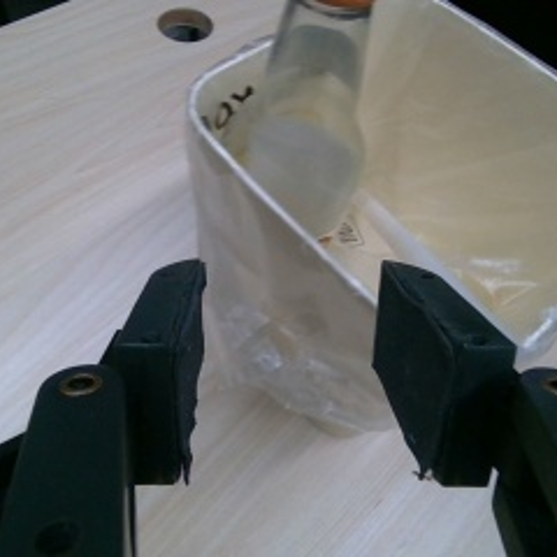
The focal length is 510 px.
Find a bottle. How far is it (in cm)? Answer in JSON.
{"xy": [298, 145], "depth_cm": 22.6}
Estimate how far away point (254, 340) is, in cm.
20.6
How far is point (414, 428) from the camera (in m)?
0.09
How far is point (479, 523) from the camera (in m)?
0.27
